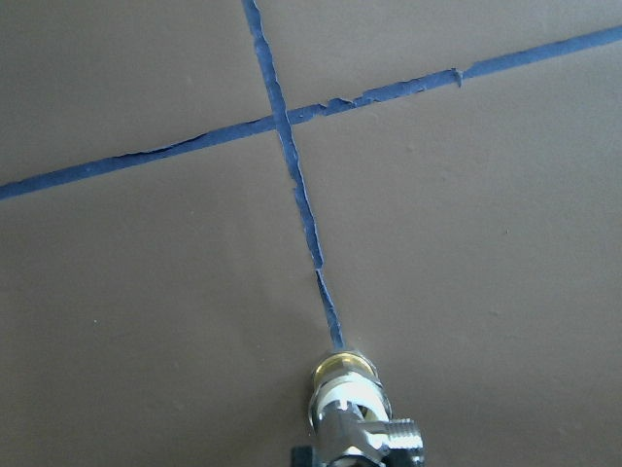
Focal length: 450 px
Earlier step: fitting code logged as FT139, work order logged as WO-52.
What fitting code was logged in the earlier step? The fitting code logged was FT139.
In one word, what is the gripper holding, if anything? Nothing
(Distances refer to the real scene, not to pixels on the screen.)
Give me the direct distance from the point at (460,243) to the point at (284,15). about 7.9 inches
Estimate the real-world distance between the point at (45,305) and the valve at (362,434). about 9.6 inches
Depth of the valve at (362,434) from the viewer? about 6.7 inches
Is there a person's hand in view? No, there isn't.
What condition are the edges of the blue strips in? Ragged and uneven
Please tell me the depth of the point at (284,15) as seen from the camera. about 12.3 inches
